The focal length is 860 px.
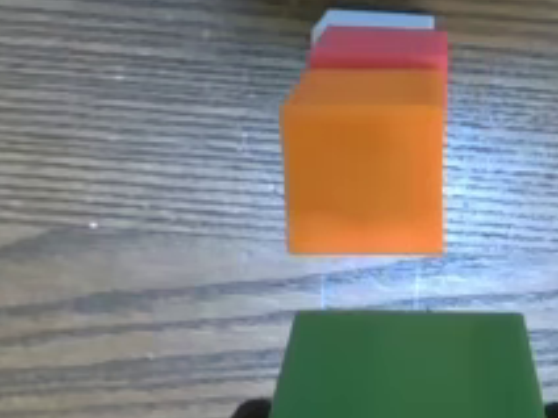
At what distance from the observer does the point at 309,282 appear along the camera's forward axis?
0.767ft

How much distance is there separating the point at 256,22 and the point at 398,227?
87 millimetres

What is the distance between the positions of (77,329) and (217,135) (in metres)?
0.072

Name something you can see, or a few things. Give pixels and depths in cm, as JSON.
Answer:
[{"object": "green cube", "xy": [406, 395], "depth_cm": 8.4}, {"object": "orange cube", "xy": [367, 174], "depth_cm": 14.1}, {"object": "red cube", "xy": [385, 51], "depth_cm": 16.3}]

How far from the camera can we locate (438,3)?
0.201 m

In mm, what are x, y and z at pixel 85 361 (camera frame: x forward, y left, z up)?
(255, 53, -43)

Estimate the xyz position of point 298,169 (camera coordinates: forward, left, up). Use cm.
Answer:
(14.2, -0.4, 0.7)

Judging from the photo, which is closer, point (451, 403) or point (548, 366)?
point (451, 403)

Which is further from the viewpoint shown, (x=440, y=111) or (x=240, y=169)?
(x=240, y=169)

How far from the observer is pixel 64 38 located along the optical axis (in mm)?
221

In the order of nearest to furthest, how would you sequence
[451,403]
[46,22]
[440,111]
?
[451,403] < [440,111] < [46,22]

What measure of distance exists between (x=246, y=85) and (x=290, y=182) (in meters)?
0.078

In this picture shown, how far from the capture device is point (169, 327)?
246 millimetres

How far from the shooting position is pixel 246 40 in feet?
0.698

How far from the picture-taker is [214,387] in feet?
0.823

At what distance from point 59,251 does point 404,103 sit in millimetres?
134

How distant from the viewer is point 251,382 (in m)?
0.248

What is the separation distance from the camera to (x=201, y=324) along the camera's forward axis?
0.244m
